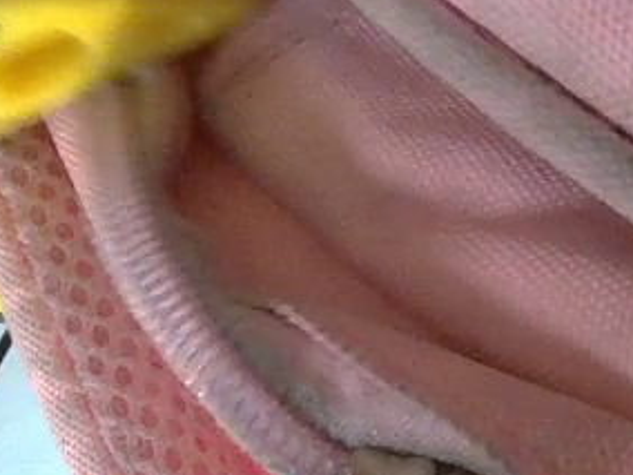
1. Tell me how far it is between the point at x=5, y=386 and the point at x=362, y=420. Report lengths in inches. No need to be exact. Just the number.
6
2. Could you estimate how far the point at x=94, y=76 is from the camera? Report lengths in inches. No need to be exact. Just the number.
4
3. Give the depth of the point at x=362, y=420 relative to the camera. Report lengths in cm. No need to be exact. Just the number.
8
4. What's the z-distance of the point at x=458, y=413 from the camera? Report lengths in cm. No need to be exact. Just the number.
7
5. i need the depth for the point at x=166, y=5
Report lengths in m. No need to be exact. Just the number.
0.09
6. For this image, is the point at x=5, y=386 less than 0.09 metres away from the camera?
No
